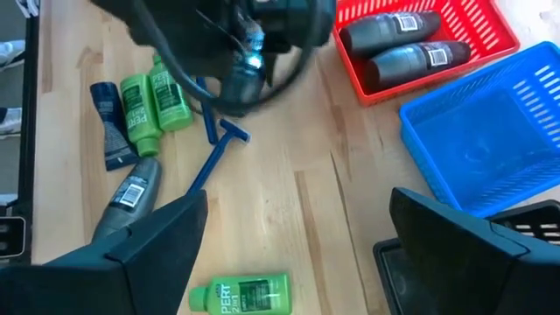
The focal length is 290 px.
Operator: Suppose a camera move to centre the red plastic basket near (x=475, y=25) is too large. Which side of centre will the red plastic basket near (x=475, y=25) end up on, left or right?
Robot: Left
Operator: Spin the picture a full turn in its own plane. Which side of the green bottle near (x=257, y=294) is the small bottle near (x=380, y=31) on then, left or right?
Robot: Right
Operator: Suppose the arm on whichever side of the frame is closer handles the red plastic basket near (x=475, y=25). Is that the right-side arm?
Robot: Yes
